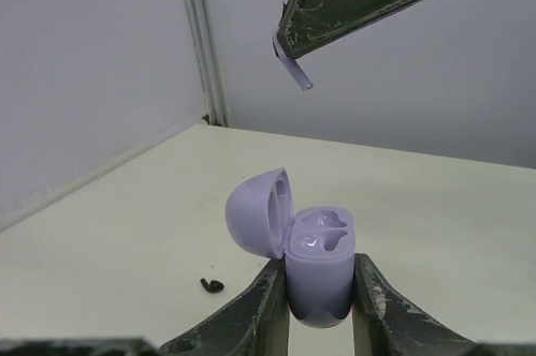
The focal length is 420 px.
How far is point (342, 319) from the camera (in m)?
0.123
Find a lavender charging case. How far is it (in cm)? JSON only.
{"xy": [315, 238], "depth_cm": 12.5}
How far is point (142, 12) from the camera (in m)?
0.743
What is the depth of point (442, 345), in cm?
7.2
